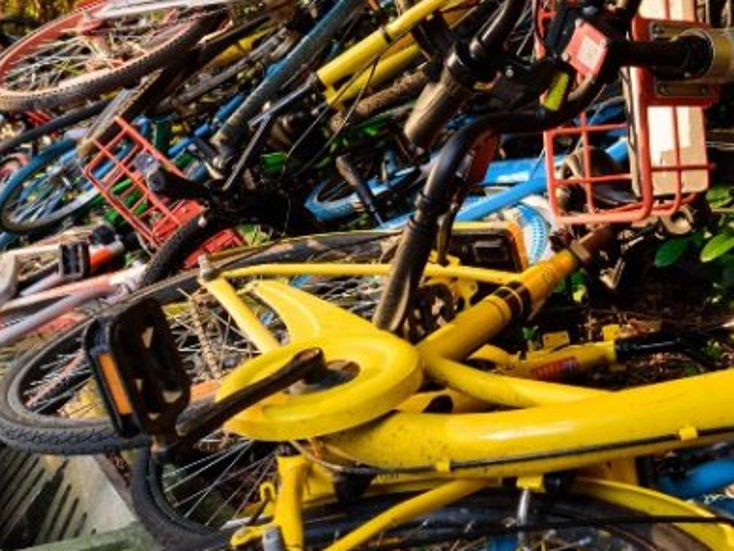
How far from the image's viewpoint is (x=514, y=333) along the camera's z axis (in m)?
2.44

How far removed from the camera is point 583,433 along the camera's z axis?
1445 mm

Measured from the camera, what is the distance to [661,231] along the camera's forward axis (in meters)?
2.80

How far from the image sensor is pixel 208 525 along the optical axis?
2.73 meters

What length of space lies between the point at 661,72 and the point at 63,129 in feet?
13.6

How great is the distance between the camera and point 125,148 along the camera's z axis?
4452 mm

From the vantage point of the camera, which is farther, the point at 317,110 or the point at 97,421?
the point at 317,110

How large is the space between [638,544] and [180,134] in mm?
3961

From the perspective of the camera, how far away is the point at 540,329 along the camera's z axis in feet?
9.02

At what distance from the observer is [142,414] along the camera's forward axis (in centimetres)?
147

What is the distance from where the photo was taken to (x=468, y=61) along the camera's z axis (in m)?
1.91

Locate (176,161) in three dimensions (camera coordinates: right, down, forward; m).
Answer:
(-0.83, -0.50, 4.53)

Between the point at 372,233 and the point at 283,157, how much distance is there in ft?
4.13

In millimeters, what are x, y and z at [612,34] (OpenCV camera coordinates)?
(451, -443, 1818)

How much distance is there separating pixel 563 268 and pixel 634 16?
0.60 metres

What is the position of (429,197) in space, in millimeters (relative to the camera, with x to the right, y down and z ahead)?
(110, -138, 1783)

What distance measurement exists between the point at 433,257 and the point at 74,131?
3.57 m

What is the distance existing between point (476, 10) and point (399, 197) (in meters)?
0.84

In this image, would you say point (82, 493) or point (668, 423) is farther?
point (82, 493)

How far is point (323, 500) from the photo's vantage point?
5.67 ft

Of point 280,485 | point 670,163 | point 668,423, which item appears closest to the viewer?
point 668,423

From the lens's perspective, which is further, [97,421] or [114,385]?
[97,421]

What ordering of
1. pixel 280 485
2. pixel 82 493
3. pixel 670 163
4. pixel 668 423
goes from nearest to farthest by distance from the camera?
pixel 668 423
pixel 280 485
pixel 670 163
pixel 82 493
